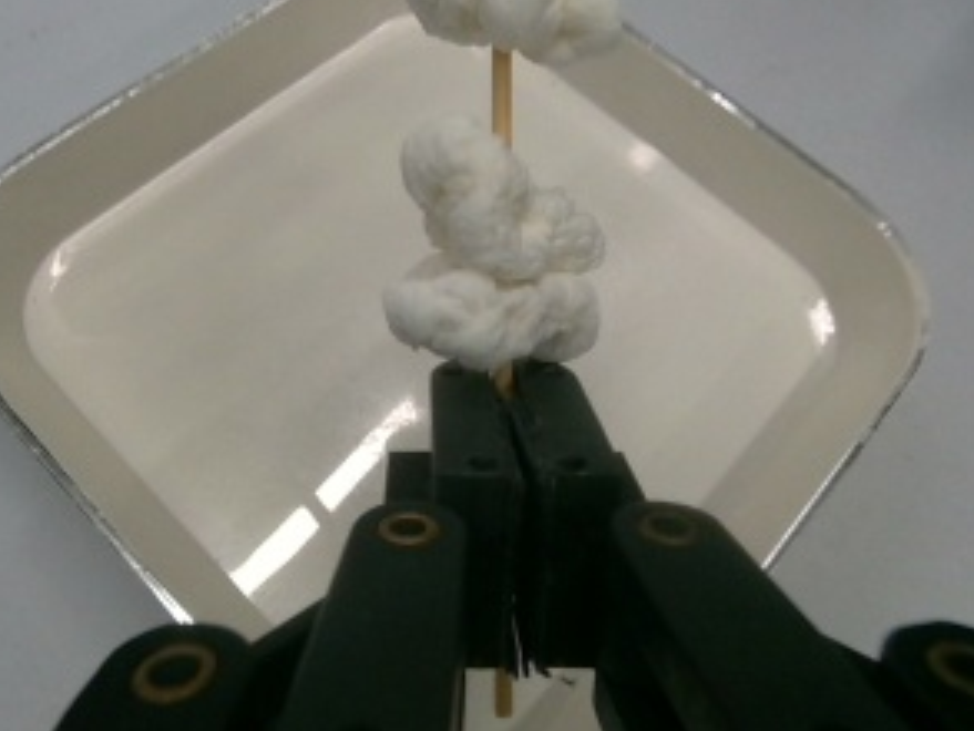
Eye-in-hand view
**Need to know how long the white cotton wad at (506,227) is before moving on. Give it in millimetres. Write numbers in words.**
twenty-eight millimetres

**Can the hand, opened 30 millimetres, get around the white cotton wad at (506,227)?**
yep

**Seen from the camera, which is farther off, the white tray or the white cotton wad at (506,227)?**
the white tray

